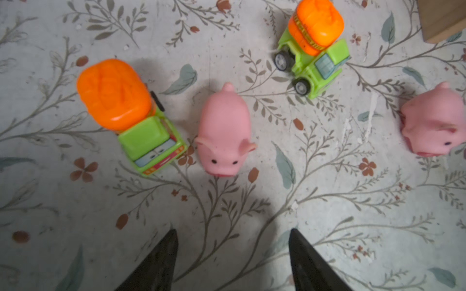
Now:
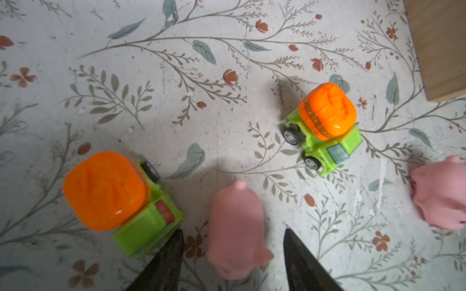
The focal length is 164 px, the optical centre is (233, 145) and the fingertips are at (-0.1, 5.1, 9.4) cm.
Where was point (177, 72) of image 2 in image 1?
out of view
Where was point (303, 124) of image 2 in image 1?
[292, 43]
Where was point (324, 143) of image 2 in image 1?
[312, 59]
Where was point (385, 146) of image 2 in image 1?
[377, 81]
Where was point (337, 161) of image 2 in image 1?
[324, 75]
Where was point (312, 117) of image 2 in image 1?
[300, 27]
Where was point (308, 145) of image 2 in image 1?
[297, 67]
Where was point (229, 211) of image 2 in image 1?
[217, 107]
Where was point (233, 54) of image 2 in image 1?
out of view
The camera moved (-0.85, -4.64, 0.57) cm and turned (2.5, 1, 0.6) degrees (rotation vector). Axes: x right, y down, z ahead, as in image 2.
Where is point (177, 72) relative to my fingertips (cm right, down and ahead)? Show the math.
Same point in image 1: out of view, so can't triangulate
Depth by eye ≈ 11.7 cm
Right of the camera ≈ -4.0 cm
Down from the camera ≈ -4.9 cm
From the fingertips = (right, down, depth) − fingertips = (-4.0, -4.9, 11.7) − (-0.1, 5.1, 9.4) = (-3.9, -10.0, 2.3) cm
Between the fingers? no
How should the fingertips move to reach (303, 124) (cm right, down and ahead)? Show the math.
Same point in image 1: (292, 43)
Lens distortion: small
With the camera's turn undone = (292, 43) rotated by (-2.5, -1, -0.6) degrees = (286, 53)
Parallax in y = 53 − 124 = -71 px
Pixels from centre = 53 − 145 = -92 px
Depth = (focal length × move down − pixels from centre × move ahead) ÷ parallax = (164 × (-4.64) − (-92) × 0.57) ÷ (-71) = (-760.96 − (-52.44)) ÷ (-71) = -708.52 ÷ (-71) = 10.0 cm
Right of the camera = (x − centre x) × depth ÷ focal length = (303 − 233) × 10.0 ÷ 164 = 4.3 cm
Down from the camera = (y − centre y) × depth ÷ focal length = (124 − 145) × 10.0 ÷ 164 = -1.3 cm
From the fingertips = (right, down, depth) − fingertips = (4.3, -1.3, 10.0) − (-0.1, 5.1, 9.4) = (4.4, -6.4, 0.6) cm
Between the fingers? no
